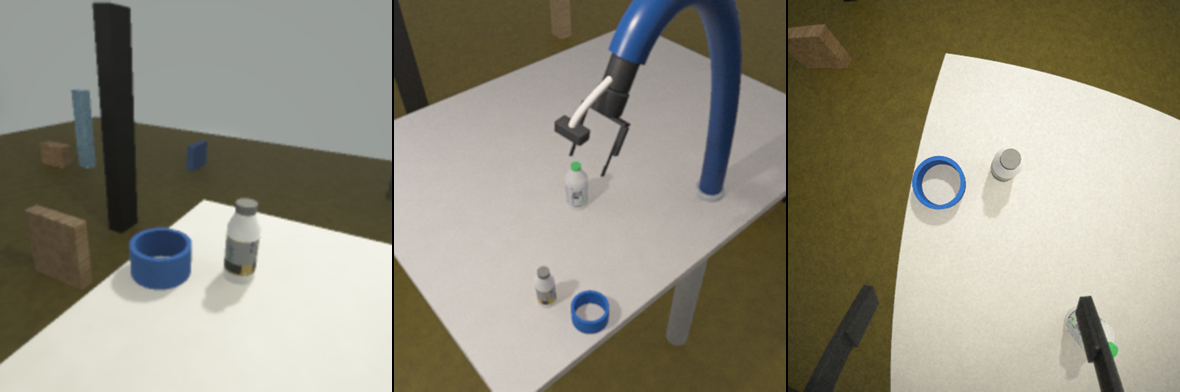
(1) What's the extra depth of point (890,317) beyond the bottle near (1006,164)? Use cm.
Solution: Approximately 94.5 centimetres.
(2) Depth reading at point (818,187)? Use cm.
Solution: Approximately 133.1 centimetres.
(3) From the camera's point of view, which is nearer: point (904,1) or point (1026,128)?
Solution: Point (1026,128).
(4) Point (904,1) is how far from the bottle near (1006,164)? Use cm.
Solution: Approximately 172.7 centimetres.
(5) Please tell me the depth of point (928,235) as seen from the camera. Use cm.
Solution: Approximately 48.3 centimetres.
(6) Please compute the straight-line distance between point (860,96) and point (818,187). Use cm.
Solution: Approximately 58.2 centimetres.
